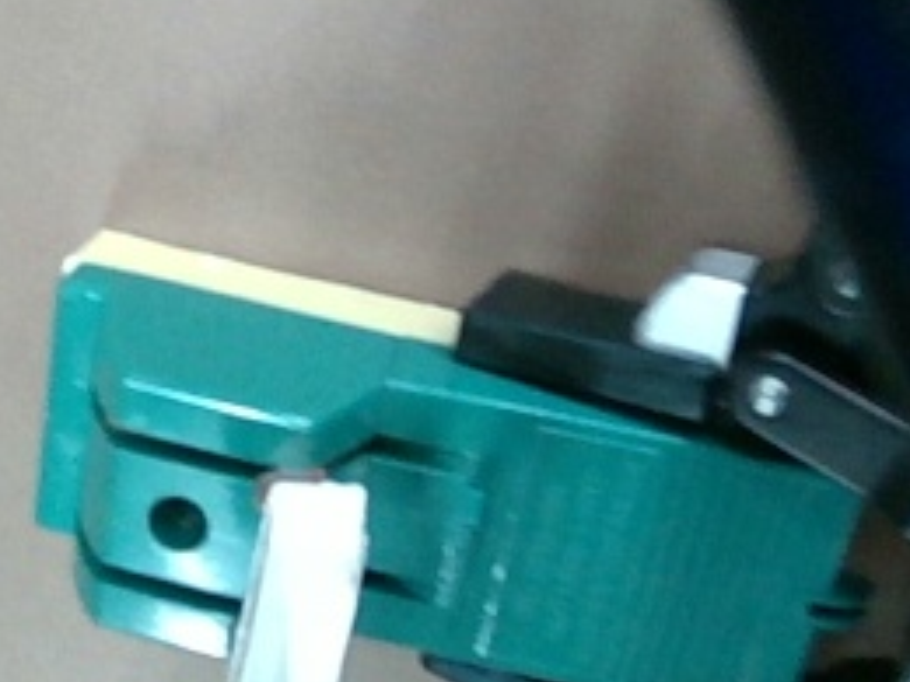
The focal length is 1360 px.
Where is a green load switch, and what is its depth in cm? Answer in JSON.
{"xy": [561, 540], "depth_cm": 18.6}
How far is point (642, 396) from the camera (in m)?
0.180
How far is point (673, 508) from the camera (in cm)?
18.2
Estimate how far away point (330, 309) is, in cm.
20.4
